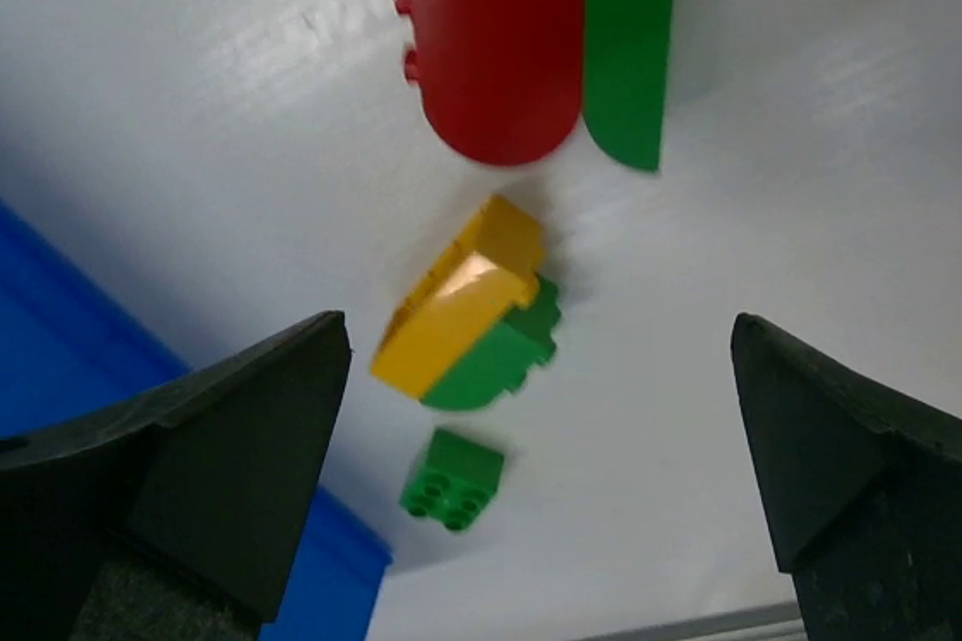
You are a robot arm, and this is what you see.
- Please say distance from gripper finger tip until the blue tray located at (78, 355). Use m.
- Approximately 0.181 m.
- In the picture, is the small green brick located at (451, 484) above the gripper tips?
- No.
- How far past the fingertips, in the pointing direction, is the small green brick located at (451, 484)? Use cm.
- Approximately 1.5 cm.
